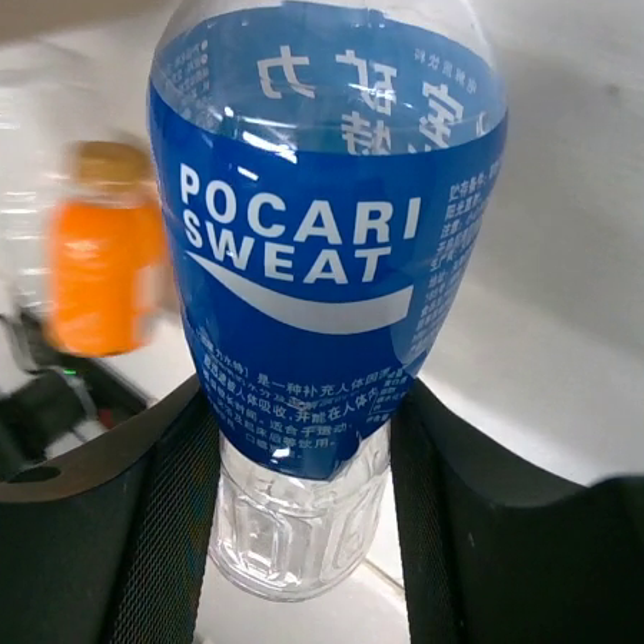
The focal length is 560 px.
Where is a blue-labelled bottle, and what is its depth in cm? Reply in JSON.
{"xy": [335, 271], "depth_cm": 7.7}
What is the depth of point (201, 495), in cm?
10.9
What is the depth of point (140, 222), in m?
0.318
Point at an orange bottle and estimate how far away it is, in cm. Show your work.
Location: (106, 229)
Edge pixels: (105, 355), (109, 142)
Size in pixels = sqrt((109 - 105)^2 + (355 - 142)^2) = 213 px
True size ≈ 12.4 cm
Distance = focal length * true size / size in pixels = 560 * 12.4 / 213 = 32.6 cm
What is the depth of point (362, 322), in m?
0.084
